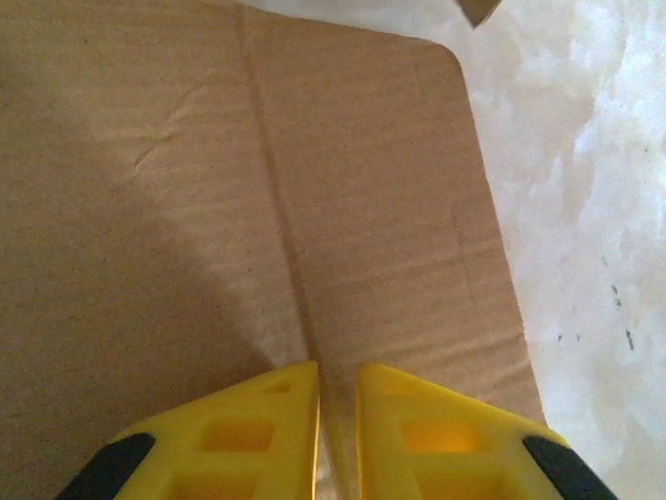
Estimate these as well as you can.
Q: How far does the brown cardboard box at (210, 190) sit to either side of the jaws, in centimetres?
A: Roughly 2.6 centimetres left for the brown cardboard box at (210, 190).
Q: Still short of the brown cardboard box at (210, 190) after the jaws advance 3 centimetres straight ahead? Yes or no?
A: no
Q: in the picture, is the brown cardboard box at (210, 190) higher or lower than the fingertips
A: The brown cardboard box at (210, 190) is higher in the picture.
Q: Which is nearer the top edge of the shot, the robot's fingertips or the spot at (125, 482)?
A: The robot's fingertips are closer to the top edge than the spot at (125, 482).
